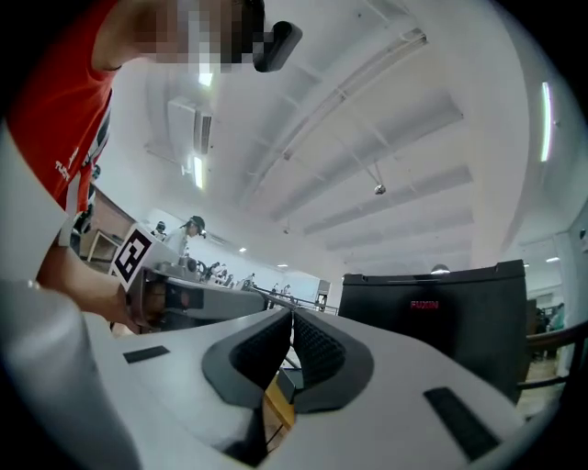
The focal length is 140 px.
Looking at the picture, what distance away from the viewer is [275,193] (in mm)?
3688

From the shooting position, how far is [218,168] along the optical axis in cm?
303.2

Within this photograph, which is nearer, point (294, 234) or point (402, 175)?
point (402, 175)

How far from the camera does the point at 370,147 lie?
78.05 inches

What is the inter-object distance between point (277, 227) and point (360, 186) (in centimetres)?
308.2

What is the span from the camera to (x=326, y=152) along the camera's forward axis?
2.31 meters

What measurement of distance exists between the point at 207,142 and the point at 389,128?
2.88 meters

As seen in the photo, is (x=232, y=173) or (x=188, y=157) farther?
(x=232, y=173)

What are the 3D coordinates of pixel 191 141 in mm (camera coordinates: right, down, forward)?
(-1722, -1608, 1767)

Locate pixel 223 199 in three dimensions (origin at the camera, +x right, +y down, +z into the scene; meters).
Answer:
(-2.239, -1.194, 4.119)

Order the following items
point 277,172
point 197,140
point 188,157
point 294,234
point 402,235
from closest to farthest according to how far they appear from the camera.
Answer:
point 197,140, point 188,157, point 277,172, point 402,235, point 294,234

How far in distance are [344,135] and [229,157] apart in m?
2.41

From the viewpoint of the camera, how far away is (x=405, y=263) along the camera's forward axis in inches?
184.98

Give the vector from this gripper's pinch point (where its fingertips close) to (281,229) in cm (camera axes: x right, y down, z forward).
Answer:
(-42.6, -30.0, 492.5)

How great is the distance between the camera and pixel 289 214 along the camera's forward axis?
4275 mm

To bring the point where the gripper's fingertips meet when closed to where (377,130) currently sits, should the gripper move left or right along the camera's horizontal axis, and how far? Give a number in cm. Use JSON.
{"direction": "right", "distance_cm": 130.8}

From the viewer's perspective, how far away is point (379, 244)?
4349mm

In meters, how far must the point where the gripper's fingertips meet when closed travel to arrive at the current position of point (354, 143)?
2.74

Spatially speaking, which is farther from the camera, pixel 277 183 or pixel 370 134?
pixel 277 183

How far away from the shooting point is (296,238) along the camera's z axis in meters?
5.23

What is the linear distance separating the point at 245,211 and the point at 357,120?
3931mm

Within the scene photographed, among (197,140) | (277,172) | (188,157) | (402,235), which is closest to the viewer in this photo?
(197,140)

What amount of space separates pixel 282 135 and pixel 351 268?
5.82m

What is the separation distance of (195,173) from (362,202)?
395.8 cm

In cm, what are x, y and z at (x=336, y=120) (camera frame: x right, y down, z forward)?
(67.0, -180.3, 173.9)

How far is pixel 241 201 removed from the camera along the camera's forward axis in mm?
4196
